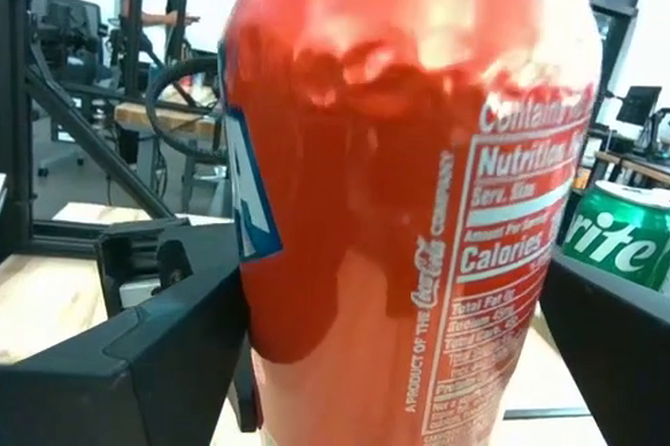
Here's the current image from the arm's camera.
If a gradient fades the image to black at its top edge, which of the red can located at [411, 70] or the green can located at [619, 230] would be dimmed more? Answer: The red can.
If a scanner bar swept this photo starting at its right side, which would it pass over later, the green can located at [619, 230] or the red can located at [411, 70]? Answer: The red can.
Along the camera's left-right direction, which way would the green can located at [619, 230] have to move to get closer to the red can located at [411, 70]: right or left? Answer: Left.
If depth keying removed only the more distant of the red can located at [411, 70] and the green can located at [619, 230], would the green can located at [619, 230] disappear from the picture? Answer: Yes.
